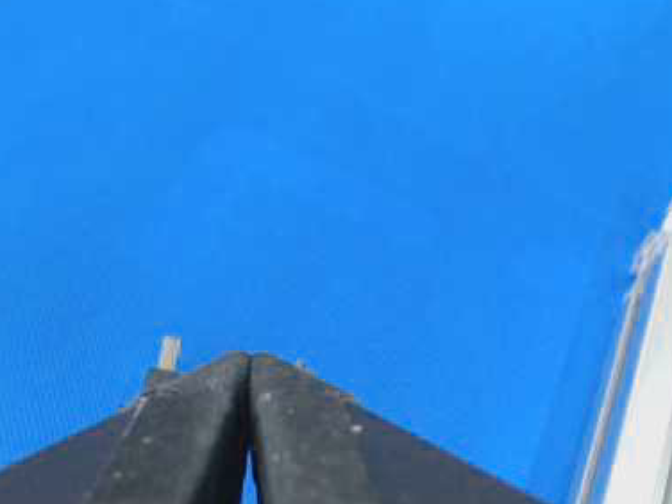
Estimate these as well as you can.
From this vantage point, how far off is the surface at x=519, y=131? 36.8 centimeters
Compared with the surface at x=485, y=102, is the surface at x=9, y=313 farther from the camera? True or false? false
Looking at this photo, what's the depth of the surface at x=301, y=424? 11.8 centimeters
